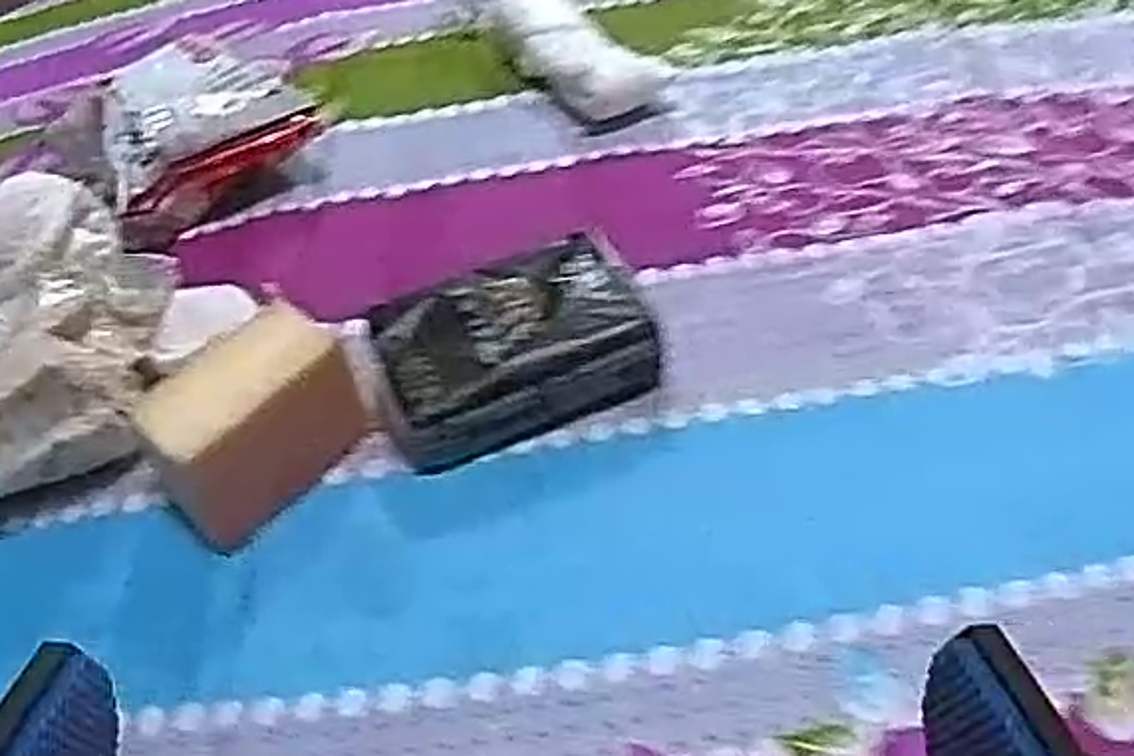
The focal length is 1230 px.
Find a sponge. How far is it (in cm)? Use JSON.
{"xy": [265, 411], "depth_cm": 27.2}
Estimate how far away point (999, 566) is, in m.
0.227
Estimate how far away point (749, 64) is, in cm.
40.2
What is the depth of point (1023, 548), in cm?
23.0
